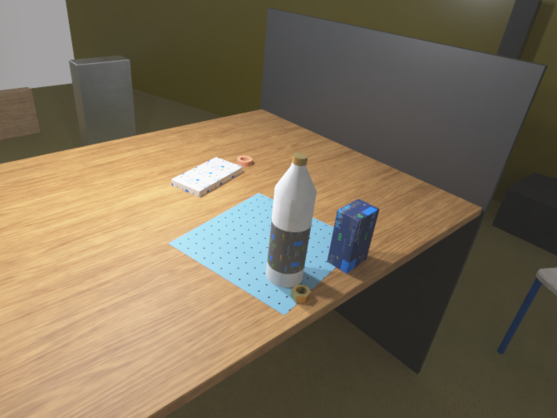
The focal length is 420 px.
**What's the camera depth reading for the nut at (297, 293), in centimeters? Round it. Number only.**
94

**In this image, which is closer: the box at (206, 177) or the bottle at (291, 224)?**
bottle

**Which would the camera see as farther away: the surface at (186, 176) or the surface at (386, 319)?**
surface at (386, 319)

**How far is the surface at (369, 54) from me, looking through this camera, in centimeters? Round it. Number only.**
154

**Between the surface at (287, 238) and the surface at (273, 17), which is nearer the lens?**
surface at (287, 238)

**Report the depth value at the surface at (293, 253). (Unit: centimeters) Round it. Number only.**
93

